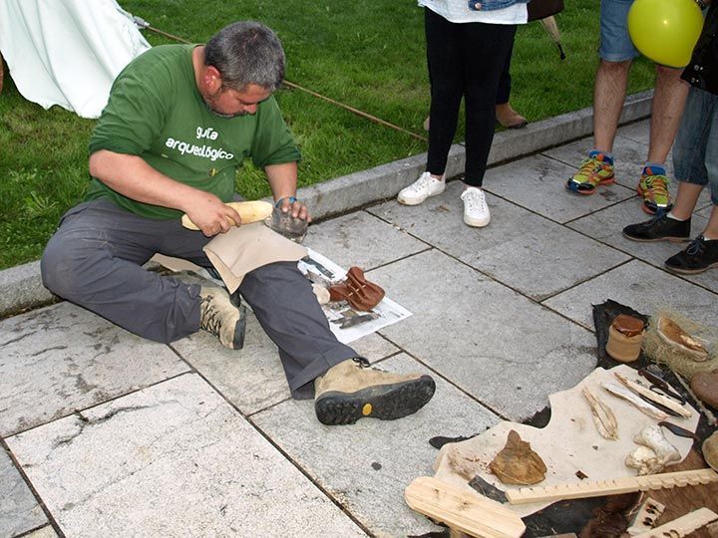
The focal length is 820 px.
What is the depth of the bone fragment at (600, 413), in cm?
298.7
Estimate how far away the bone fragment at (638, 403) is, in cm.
306.9
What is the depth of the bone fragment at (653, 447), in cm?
277.3
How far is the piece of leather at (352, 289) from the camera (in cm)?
365.8
